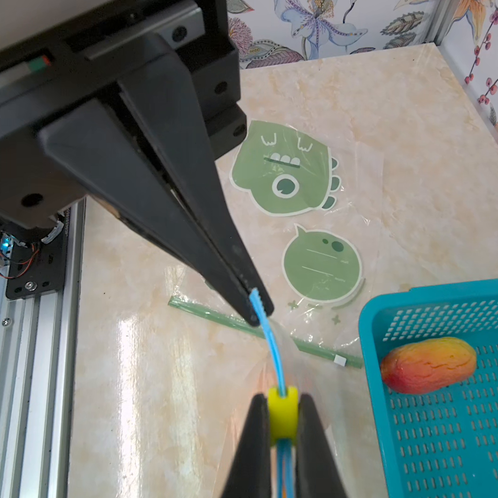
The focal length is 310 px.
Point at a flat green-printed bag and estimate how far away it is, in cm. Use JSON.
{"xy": [285, 172], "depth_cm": 52.5}
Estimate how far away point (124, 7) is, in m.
0.099
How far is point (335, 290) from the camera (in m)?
0.442
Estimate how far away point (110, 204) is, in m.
0.087
